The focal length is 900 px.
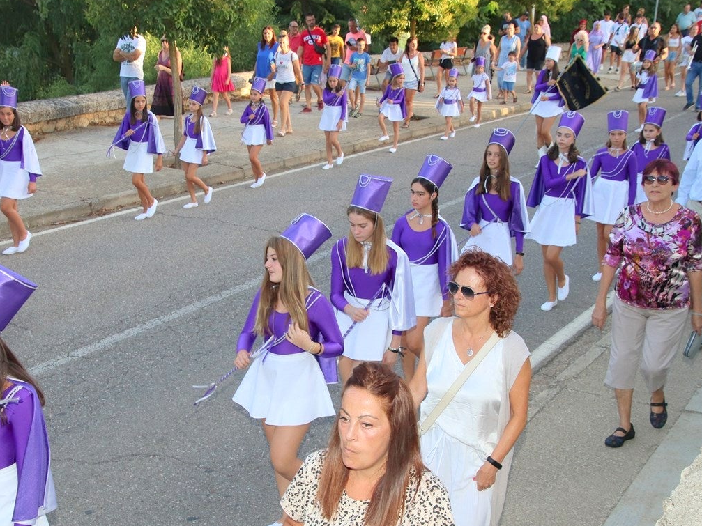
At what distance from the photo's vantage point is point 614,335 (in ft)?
20.5

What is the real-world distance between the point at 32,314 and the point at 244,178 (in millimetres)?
6667

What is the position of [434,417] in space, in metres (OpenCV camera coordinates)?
(0.40, 0.74, 4.30)

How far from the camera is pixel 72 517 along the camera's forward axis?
5339mm

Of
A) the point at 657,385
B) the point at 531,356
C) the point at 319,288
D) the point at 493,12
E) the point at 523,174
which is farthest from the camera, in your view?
the point at 493,12

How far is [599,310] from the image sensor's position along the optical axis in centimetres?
612

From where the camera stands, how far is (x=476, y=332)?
4.34 meters

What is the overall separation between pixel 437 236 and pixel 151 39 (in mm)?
19832

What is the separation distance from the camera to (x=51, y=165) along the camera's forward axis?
48.1ft

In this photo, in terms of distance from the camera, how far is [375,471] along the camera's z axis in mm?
3024

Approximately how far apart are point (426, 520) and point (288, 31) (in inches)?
981

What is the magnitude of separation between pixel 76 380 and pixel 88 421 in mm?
778

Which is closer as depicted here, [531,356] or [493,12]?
[531,356]

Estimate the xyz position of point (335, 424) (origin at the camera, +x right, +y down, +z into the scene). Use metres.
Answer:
(-0.05, 0.57, 3.17)

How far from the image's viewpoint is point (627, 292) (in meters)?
6.07

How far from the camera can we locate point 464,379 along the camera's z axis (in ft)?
13.8

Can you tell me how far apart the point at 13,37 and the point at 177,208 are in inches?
524

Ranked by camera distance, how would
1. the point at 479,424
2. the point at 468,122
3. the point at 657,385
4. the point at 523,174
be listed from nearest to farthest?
the point at 479,424 → the point at 657,385 → the point at 523,174 → the point at 468,122

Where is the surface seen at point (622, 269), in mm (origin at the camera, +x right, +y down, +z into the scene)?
(1815, 47, 6088)

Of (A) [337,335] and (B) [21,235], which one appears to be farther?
(B) [21,235]

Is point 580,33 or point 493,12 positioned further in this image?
point 493,12

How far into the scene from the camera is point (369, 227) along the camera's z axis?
593 cm

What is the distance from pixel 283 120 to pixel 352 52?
373 centimetres
